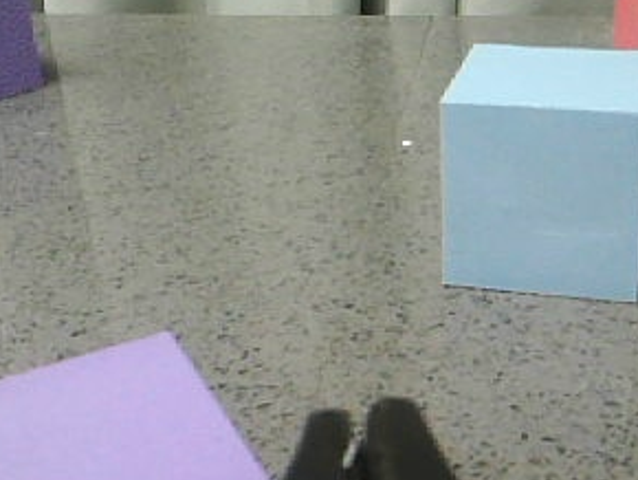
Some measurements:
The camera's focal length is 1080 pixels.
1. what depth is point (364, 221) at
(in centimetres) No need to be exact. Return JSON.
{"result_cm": 38}
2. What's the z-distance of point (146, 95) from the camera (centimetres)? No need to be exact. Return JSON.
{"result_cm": 51}
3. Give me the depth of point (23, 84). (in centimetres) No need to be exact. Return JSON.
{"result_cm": 52}
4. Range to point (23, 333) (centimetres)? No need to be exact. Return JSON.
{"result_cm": 32}
